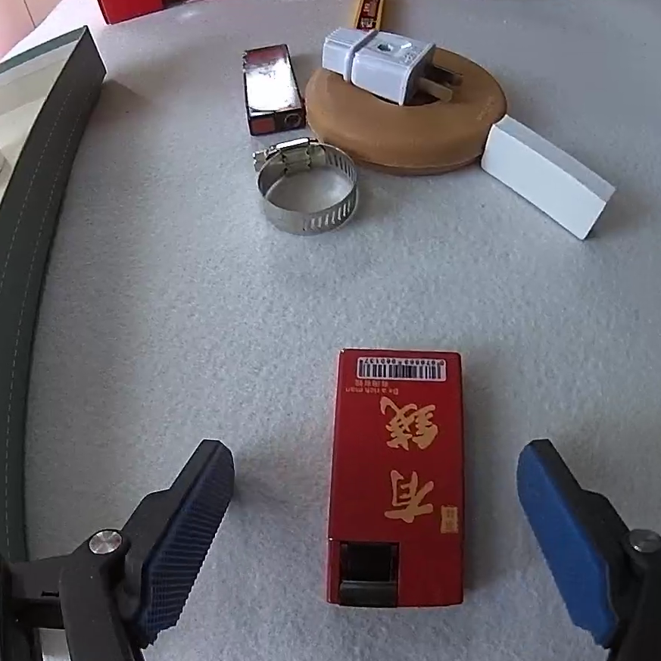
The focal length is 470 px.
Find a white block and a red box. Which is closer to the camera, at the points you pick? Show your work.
White block: at (519, 157), depth ≈ 15.4 cm
Red box: at (396, 519), depth ≈ 10.6 cm
Compare the depths: 10.6 < 15.4
Closer to the camera: red box
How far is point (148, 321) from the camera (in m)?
0.139
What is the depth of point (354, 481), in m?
0.110
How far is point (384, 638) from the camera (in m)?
0.100
